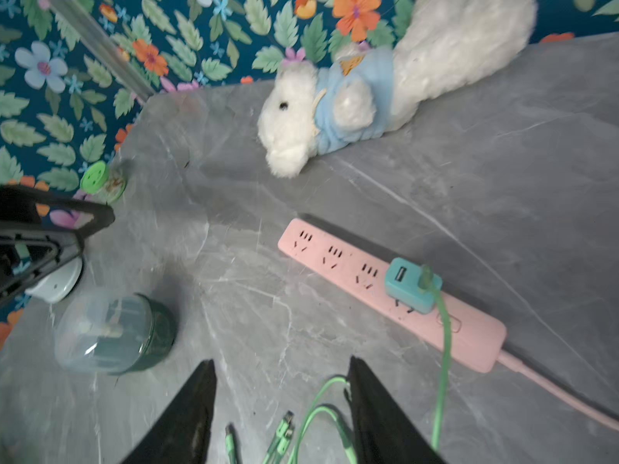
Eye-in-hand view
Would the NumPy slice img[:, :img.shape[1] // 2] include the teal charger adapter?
no
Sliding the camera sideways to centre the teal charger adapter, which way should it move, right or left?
right
